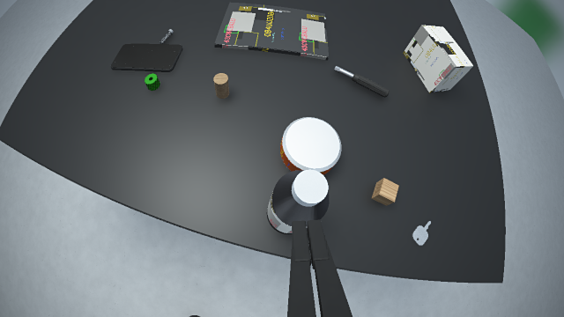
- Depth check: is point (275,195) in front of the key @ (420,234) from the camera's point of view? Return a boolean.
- true
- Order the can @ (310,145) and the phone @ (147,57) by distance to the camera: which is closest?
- the can
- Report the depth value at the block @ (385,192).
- approximately 0.337 meters
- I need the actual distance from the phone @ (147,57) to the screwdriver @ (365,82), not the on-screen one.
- approximately 0.409 meters
